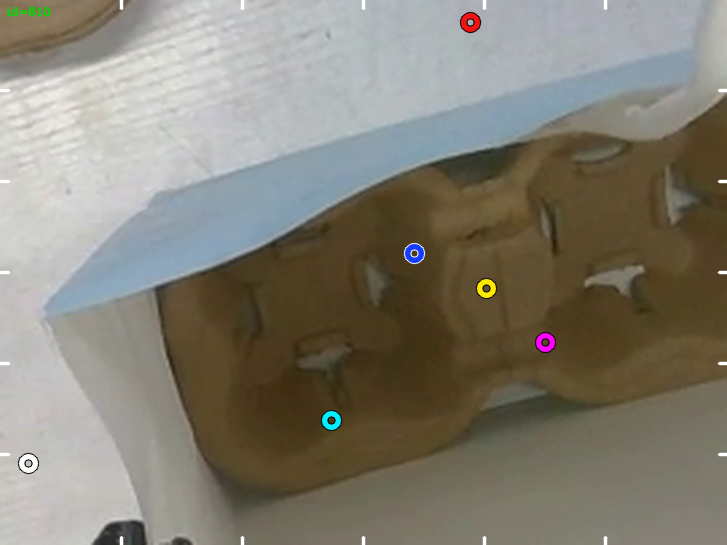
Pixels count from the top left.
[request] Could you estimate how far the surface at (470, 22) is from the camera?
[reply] approximately 39.1cm
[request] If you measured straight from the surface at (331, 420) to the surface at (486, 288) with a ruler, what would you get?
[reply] approximately 6.7cm
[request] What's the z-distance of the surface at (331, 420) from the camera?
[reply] approximately 36.0cm
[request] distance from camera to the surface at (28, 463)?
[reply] approximately 38.8cm
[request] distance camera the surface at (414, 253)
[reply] approximately 35.6cm
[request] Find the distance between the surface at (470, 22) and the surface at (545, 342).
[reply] approximately 11.5cm
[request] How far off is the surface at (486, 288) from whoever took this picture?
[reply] approximately 34.8cm
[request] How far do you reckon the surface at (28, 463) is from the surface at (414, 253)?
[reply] approximately 16.6cm
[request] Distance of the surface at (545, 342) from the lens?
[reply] approximately 36.2cm
